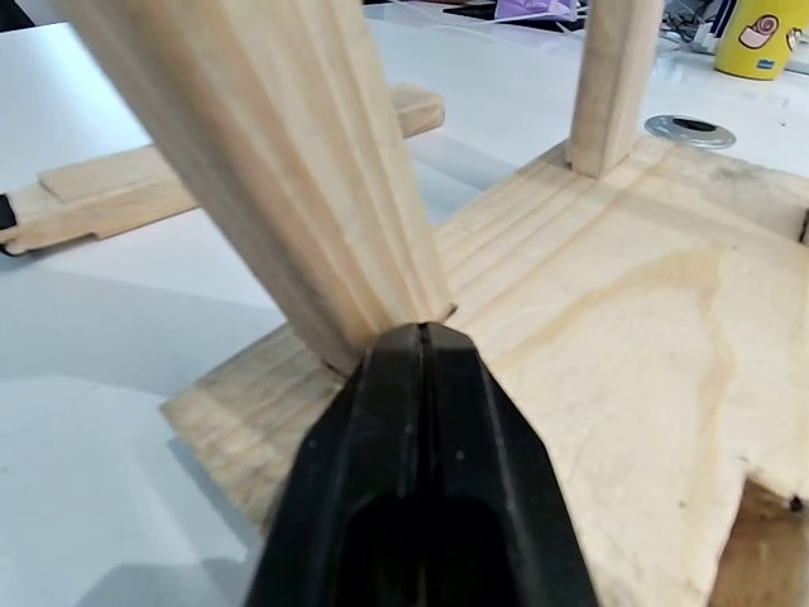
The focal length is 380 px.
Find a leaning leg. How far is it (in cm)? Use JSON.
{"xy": [279, 165], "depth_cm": 6.8}
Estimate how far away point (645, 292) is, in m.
0.124
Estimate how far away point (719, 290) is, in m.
0.125
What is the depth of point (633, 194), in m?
0.170
